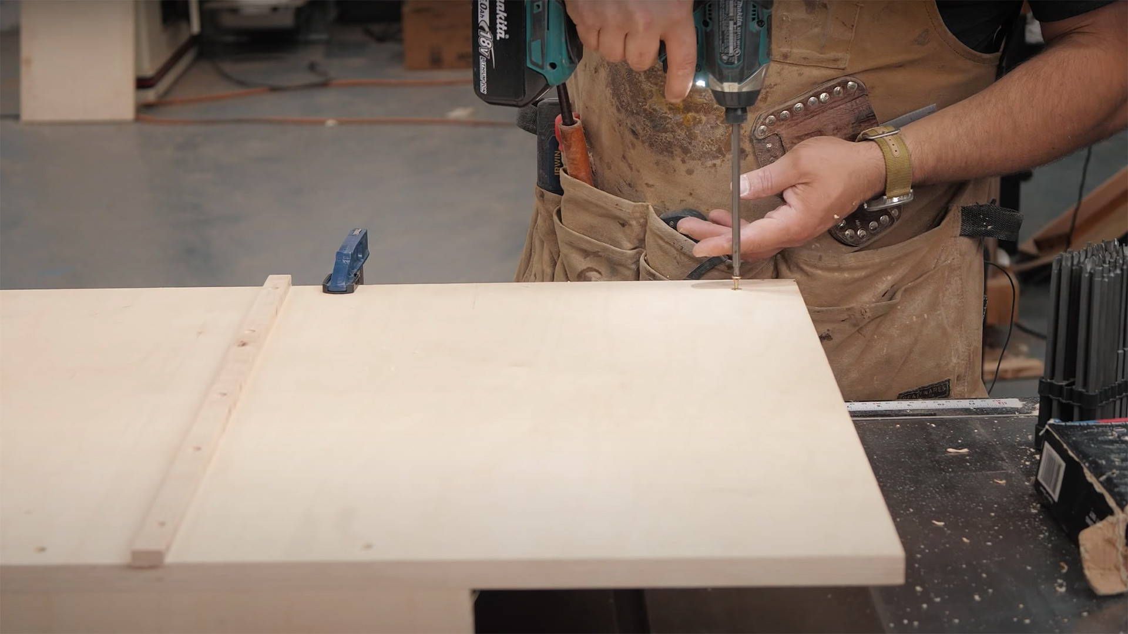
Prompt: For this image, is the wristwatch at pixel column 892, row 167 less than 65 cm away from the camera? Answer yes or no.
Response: No.

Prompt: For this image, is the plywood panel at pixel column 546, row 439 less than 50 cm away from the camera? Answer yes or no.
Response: No.

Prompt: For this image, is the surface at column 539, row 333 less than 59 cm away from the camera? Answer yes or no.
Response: No.

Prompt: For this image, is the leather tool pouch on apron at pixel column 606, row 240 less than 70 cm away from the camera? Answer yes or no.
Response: No.

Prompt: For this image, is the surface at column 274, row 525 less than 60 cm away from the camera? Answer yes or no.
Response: No.

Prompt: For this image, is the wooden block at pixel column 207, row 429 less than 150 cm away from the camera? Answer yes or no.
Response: Yes.

